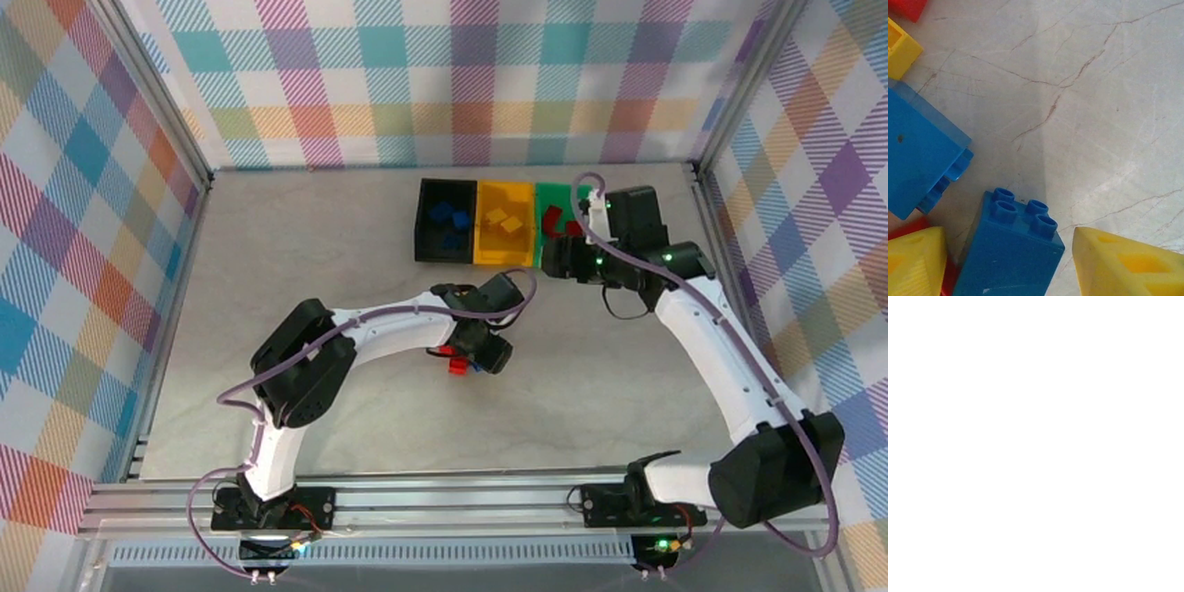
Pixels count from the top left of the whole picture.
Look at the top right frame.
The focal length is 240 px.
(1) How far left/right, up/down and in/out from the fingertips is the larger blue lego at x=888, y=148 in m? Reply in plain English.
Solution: I'd say 0.039 meters to the left, 0.039 meters up and 0.001 meters forward.
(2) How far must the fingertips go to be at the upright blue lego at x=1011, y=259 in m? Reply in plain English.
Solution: About 0.012 meters straight-line.
